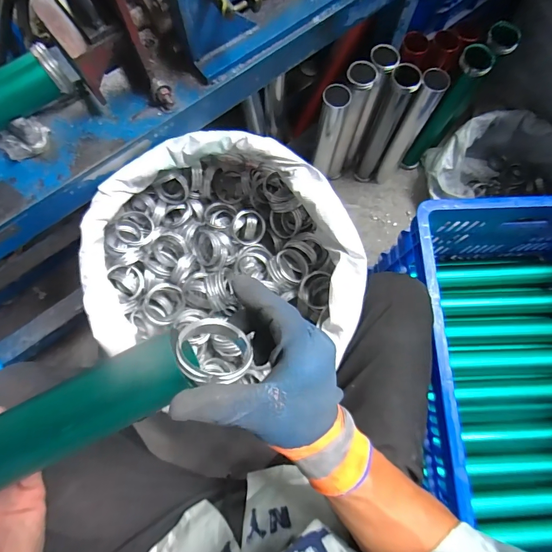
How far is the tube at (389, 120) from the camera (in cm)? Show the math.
Edge pixels: (413, 65), (356, 179)
True size ≈ 31.6 cm
Apparent size = √((413 - 356)² + (179 - 65)²) = 127 px
Focal length ≈ 350 px
Depth = focal length × true size / apparent size = 350 × 31.6 / 127 = 87.1 cm
